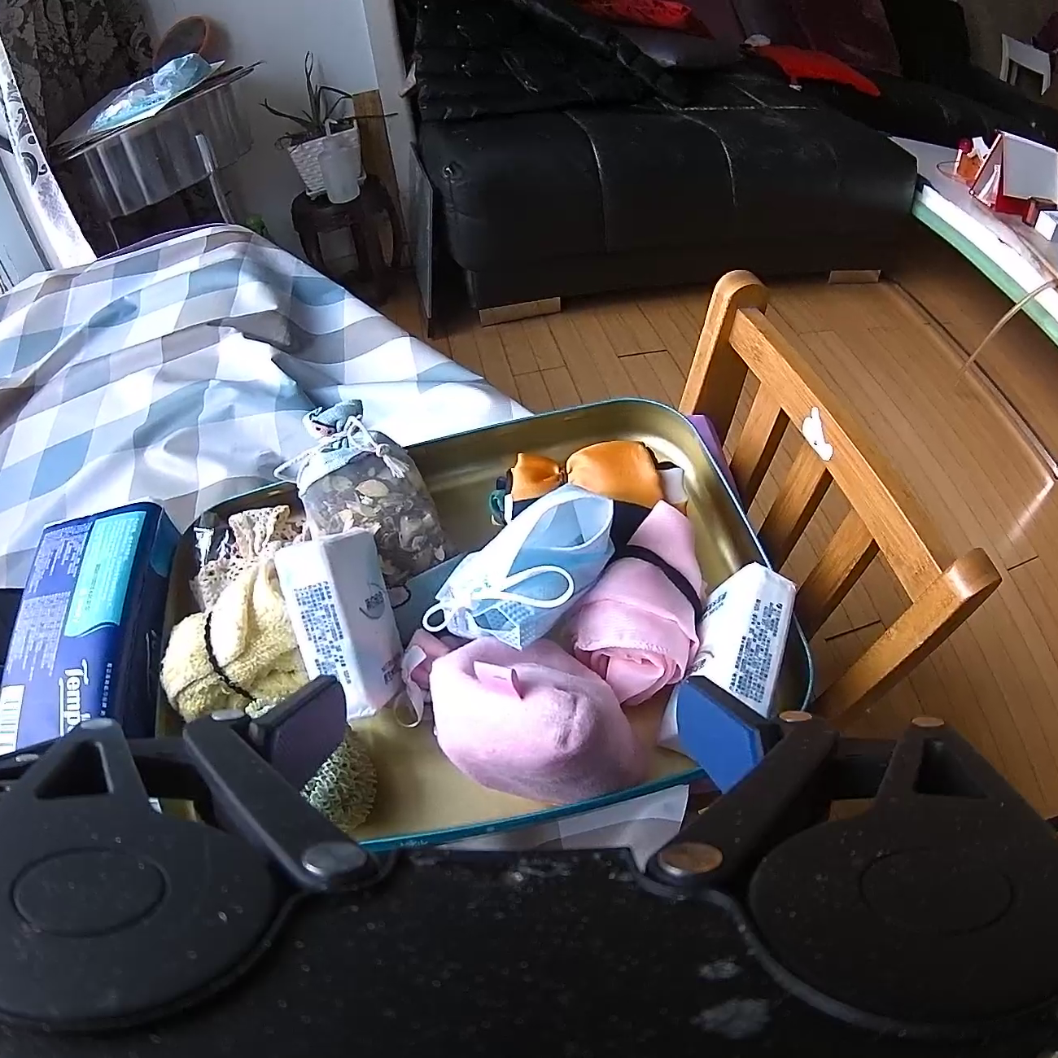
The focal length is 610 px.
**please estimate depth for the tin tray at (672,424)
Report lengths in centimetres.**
Somewhere near 32.4 cm.

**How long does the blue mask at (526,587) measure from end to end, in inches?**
3.1 in, roughly.

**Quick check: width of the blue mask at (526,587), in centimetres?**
That'd be about 4.0 cm.

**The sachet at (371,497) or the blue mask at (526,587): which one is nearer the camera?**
The blue mask.

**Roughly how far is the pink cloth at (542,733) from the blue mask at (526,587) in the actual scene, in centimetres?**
Best guess: 6.5 cm.

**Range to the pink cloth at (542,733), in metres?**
About 0.184 m from the camera.

